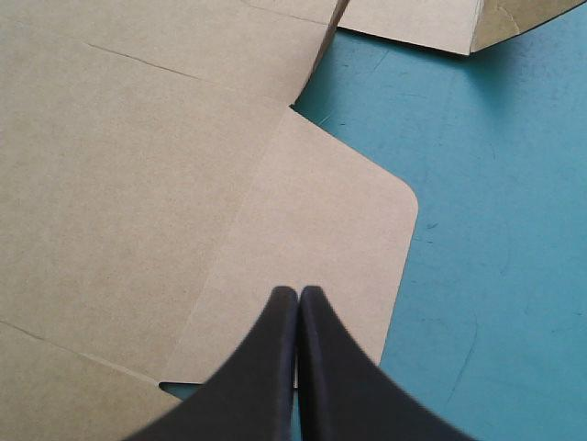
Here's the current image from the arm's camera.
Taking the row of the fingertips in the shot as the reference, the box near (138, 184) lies above it.
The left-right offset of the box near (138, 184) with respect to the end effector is 9.6 centimetres to the left.
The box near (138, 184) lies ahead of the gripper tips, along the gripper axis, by 15.9 centimetres.
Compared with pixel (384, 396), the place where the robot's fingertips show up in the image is higher.
